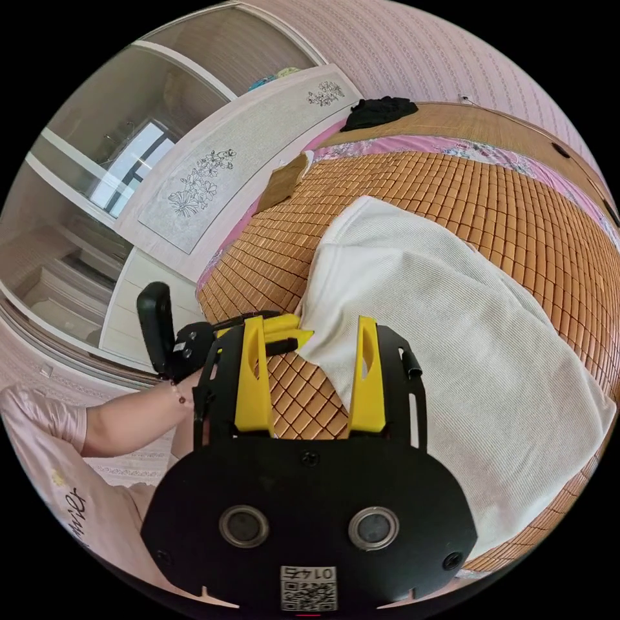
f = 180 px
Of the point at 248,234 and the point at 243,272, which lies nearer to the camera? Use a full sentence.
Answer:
Between the point at 248,234 and the point at 243,272, the one that comes first in depth is the point at 243,272.
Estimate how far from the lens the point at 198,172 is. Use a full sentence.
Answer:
As far as I can tell, the point at 198,172 is 58.0 centimetres from the camera.
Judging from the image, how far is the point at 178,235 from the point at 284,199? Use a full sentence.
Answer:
From the point at 178,235 to the point at 284,199 it is 51.8 centimetres.
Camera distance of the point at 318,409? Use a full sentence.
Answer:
The scene depth at the point at 318,409 is 25.6 centimetres.
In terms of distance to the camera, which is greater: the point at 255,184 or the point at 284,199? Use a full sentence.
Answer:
Of the point at 255,184 and the point at 284,199, the more distant from the viewpoint is the point at 255,184.
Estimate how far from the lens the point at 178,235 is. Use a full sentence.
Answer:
The distance from the camera to the point at 178,235 is 66.3 centimetres.
